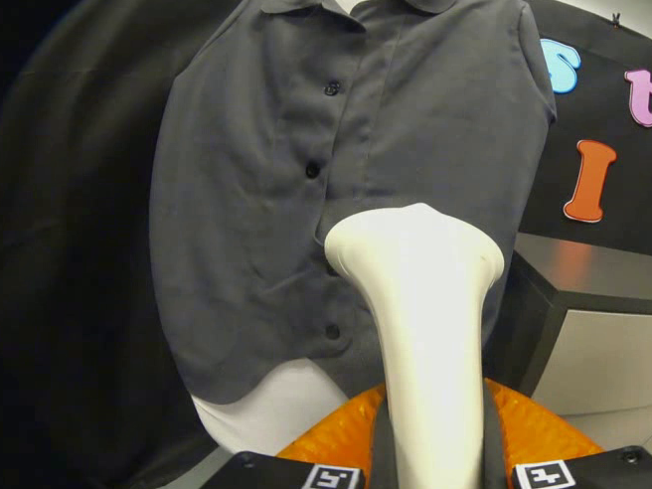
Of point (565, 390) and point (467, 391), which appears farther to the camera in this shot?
point (565, 390)

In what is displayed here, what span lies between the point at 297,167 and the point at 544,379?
14.18 inches

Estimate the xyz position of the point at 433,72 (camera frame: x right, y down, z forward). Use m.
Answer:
(0.096, -0.212, 0.287)

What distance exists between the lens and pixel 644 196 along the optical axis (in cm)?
74.9

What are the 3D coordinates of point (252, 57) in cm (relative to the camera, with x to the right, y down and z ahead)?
(-11.4, -25.2, 32.9)

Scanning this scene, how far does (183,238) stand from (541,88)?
437 millimetres

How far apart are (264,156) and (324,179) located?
7.5 centimetres

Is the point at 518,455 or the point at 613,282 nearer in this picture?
the point at 518,455

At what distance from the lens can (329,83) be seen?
1.021 feet

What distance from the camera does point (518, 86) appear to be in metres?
0.27

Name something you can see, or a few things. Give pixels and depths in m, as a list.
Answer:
- dark grey short-sleeved shirt (313, 179): 0.335 m
- cream-white garment steamer (422, 318): 0.113 m

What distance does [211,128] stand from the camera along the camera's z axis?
337mm

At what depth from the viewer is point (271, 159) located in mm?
340

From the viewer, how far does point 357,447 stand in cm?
8.4

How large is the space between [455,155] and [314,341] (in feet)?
0.90

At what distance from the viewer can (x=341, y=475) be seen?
6.4cm

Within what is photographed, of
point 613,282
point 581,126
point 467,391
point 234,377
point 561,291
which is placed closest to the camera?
point 467,391

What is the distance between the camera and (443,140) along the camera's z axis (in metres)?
0.29
